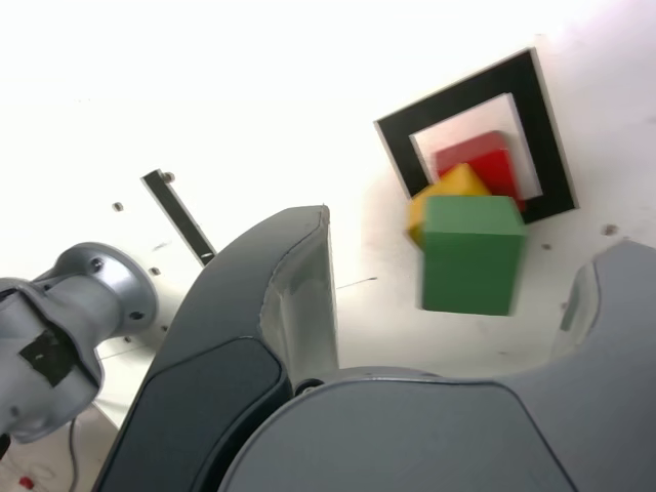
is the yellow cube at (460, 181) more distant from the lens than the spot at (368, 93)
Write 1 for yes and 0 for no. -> 0
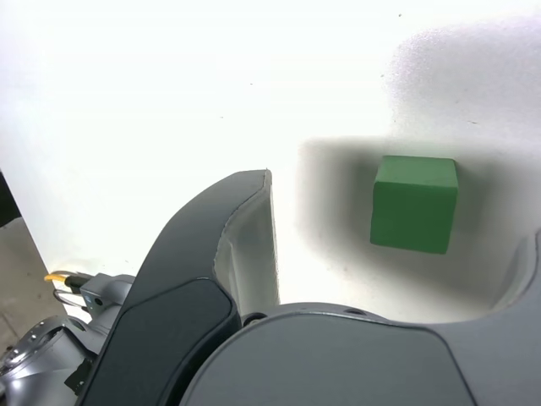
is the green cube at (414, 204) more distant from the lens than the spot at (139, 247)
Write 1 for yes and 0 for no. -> 0
